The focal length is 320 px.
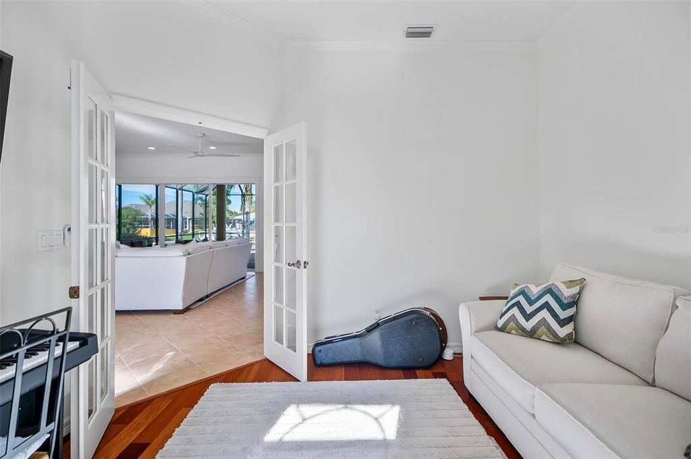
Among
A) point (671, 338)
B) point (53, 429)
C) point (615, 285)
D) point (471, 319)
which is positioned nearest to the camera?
point (53, 429)

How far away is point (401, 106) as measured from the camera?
296 centimetres

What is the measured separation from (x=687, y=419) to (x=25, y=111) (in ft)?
10.2

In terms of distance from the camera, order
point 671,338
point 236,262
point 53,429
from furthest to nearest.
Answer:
point 236,262, point 671,338, point 53,429

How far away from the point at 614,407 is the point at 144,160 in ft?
27.9

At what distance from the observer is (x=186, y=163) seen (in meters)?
7.30

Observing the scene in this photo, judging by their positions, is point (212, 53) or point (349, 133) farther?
point (349, 133)

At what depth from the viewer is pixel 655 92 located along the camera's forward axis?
1867 millimetres

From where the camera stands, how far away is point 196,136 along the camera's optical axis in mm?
5914

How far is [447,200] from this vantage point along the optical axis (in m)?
2.97

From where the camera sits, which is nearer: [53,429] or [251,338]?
[53,429]

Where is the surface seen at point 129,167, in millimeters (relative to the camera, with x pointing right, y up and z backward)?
(-4864, 1408, -7273)

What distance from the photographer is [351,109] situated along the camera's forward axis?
2957 millimetres

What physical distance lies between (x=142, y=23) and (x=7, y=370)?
2064 mm

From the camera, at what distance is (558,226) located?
2.73 m

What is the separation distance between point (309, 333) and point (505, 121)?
2.65 metres

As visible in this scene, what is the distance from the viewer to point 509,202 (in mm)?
2969

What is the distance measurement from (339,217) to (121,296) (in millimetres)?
3297

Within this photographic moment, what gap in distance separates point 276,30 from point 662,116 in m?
2.77

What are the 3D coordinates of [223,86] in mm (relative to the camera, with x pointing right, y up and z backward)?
(-961, 1125, -2529)

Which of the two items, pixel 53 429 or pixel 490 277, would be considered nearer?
pixel 53 429

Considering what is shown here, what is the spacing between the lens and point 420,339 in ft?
8.49

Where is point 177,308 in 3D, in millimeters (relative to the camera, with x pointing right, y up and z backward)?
(-2223, -1051, -4273)
